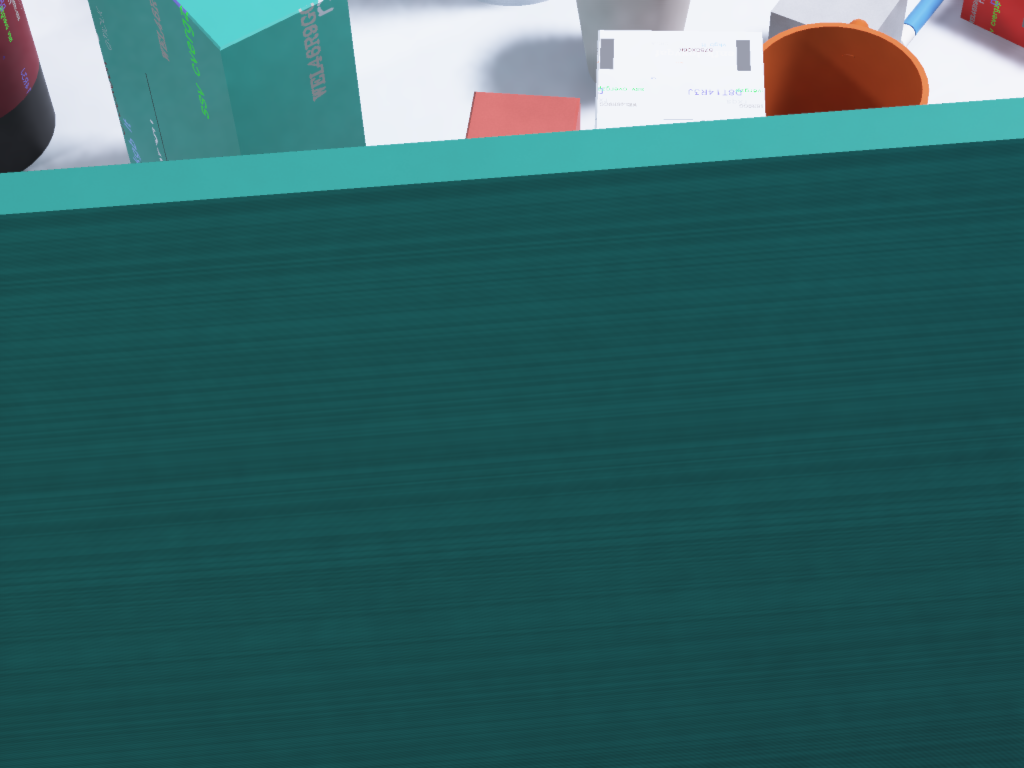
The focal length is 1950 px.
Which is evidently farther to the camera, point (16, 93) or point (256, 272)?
point (16, 93)

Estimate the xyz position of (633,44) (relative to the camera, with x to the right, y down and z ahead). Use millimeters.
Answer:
(47, -130, 750)

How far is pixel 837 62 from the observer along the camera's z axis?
924 mm

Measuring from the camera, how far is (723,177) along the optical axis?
26.92 inches

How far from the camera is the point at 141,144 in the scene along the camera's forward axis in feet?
3.15

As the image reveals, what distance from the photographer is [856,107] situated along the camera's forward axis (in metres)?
0.94

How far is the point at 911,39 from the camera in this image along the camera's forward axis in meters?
1.04

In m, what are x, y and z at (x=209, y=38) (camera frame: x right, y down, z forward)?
(-0.121, -0.139, 0.784)

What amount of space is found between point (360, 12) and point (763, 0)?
222mm

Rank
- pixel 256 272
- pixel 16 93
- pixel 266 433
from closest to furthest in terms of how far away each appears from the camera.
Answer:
1. pixel 256 272
2. pixel 266 433
3. pixel 16 93

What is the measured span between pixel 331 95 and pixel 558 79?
23.2cm

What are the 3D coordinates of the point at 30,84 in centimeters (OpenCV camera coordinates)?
(-24.4, -15.2, 98.9)

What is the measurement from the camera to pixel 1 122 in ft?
3.22

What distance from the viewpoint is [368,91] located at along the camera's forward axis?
1040mm

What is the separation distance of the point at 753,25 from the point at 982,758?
0.42 meters

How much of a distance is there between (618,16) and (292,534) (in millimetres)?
322

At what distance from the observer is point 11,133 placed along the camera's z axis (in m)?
0.99

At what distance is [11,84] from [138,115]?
8.2 centimetres

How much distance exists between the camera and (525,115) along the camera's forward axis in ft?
3.12

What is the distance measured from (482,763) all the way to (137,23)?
1.369 feet

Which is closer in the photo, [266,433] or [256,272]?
[256,272]

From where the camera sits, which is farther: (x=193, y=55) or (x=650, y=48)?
(x=193, y=55)

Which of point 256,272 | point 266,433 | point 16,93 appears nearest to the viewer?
point 256,272
